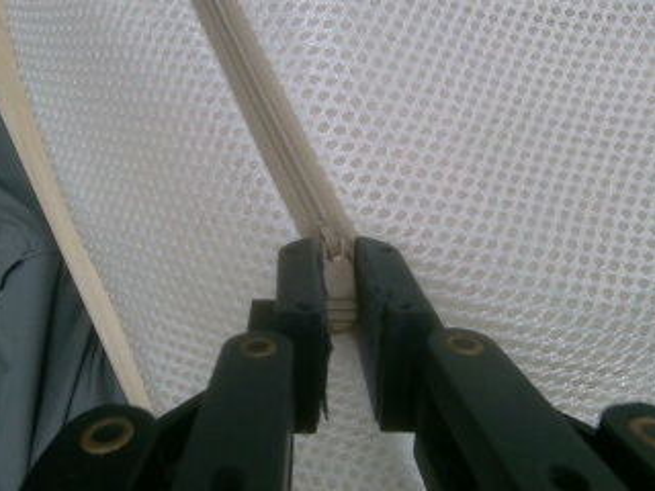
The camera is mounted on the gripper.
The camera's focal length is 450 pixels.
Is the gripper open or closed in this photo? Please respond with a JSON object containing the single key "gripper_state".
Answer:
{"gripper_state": "closed"}
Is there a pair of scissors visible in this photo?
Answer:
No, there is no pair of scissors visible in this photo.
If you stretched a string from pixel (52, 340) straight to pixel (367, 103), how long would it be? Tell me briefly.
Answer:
About 0.192 meters apart.
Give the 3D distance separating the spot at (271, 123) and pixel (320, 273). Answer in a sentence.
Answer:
The distance is about 0.059 meters.
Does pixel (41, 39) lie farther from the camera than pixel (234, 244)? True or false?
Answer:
true
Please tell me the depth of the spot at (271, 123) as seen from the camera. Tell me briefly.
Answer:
Looks like 0.131 meters.
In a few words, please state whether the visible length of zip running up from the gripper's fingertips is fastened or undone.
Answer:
Fastened shut
